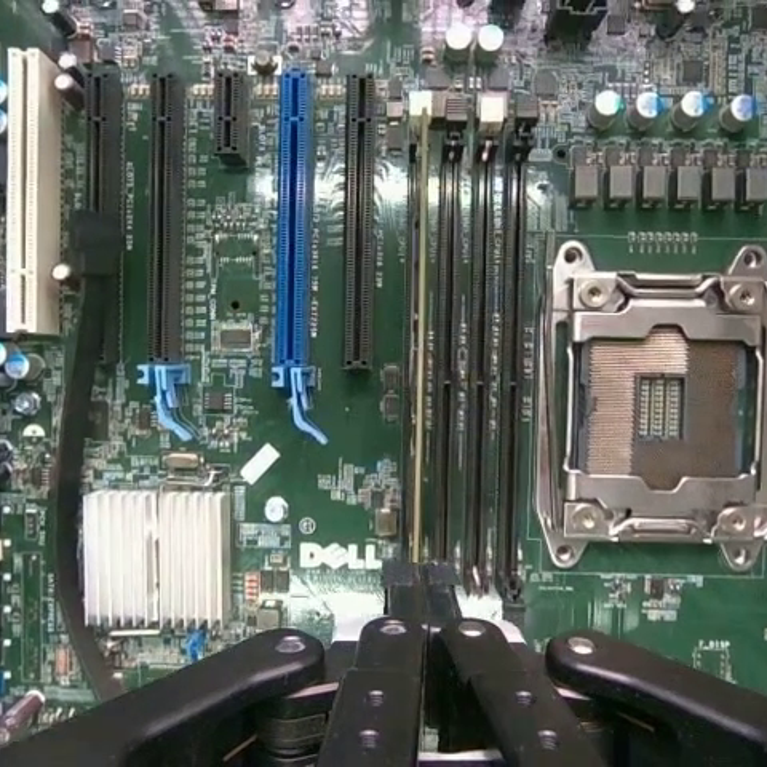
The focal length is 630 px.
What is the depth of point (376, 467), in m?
0.20
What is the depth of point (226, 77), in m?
0.19
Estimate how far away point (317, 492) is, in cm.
20.2
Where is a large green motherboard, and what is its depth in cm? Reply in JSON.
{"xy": [417, 464], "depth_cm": 19.7}
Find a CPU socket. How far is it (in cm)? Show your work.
Pixel: (659, 419)
Edge pixels: (657, 542), (662, 275)
Apparent span = √((662 - 657)² + (542 - 275)²) = 267 px
Actual span ≈ 8.3 cm
Depth = focal length · actual span / apparent span = 630 · 8.3 / 267 = 19.6 cm
